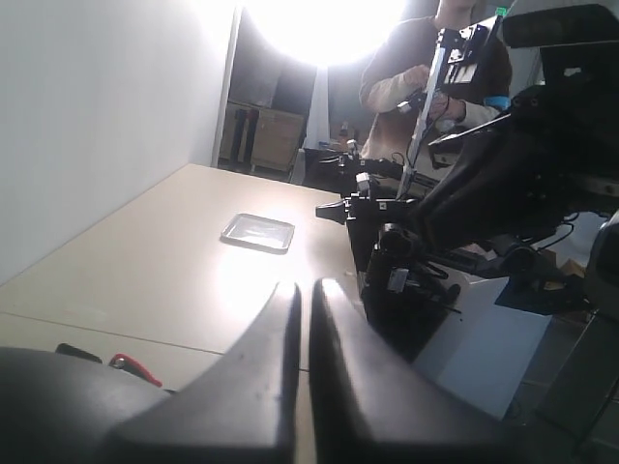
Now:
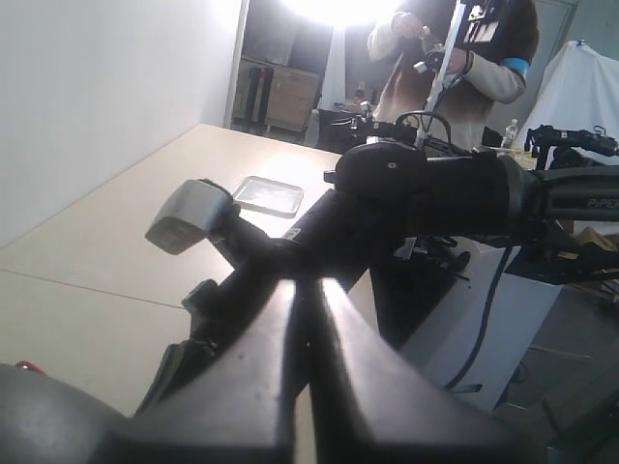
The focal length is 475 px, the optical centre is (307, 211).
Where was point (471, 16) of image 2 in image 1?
[450, 59]
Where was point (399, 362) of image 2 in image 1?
on the gripper
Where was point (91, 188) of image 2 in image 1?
[84, 227]
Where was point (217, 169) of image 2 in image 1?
[207, 207]
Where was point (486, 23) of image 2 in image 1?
[465, 65]
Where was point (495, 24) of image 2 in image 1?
[474, 66]
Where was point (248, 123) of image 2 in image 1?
[233, 163]
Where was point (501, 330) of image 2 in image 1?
[494, 361]
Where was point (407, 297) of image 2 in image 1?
[401, 330]
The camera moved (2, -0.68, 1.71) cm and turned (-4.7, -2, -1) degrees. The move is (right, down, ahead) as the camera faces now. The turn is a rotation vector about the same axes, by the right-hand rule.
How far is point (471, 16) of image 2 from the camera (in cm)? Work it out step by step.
Same point in image 1: (450, 59)
Lens distortion: small
Without the rotation = (450, 59) rotated by (4.7, 2, 1) degrees = (476, 16)
Parallax in x = 476 - 471 = 5 px, too small to triangulate
Estimated depth ≈ 131.5 cm
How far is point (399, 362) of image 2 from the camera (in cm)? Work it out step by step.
Same point in image 1: it moves with the camera, so can't triangulate
Estimated depth ≈ 7.9 cm
